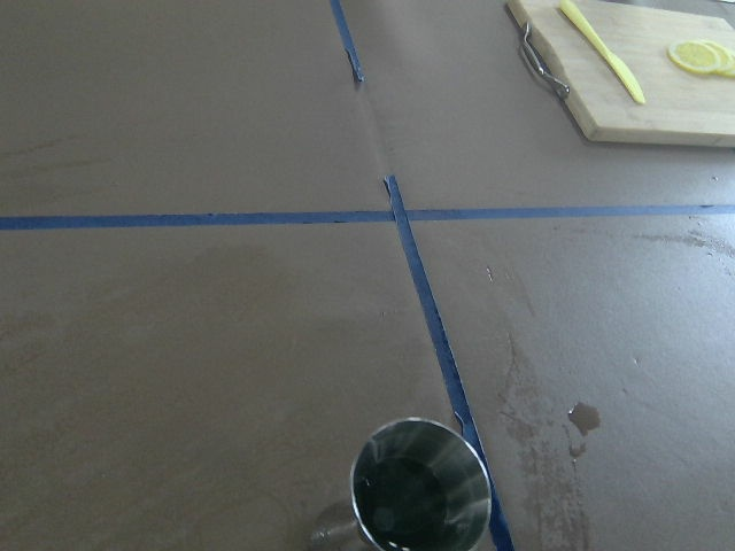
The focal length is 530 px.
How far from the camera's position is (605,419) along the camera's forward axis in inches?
13.24

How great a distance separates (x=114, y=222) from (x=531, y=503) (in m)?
0.30

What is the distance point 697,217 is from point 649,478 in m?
0.26

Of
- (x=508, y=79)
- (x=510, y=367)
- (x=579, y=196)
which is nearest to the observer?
(x=510, y=367)

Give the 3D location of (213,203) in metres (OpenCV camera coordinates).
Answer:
(-0.105, -0.051, 0.362)

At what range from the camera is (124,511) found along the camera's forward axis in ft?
0.82

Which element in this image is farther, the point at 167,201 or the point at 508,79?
the point at 508,79

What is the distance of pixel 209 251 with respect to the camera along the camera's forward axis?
0.34 metres

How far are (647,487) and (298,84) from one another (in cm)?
39.1

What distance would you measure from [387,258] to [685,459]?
0.23 metres

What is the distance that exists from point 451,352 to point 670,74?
45.6 centimetres

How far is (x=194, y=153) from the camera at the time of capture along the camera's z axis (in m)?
0.38

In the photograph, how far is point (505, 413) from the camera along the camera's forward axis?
0.32 m

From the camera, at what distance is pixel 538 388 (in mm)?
338

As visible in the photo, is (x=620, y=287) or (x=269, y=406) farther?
(x=620, y=287)

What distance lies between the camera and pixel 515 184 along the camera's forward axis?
1.457 ft

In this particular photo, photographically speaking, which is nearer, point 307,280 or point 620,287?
point 307,280

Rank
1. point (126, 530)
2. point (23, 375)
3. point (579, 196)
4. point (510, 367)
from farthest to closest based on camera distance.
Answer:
point (579, 196)
point (510, 367)
point (23, 375)
point (126, 530)

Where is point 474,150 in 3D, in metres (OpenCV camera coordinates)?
(0.091, -0.109, 0.456)

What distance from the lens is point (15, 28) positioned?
41.5 centimetres

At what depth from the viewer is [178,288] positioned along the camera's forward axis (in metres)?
0.32

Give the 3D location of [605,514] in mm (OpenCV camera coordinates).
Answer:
(135, 134, 302)

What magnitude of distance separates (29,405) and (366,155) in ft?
0.92
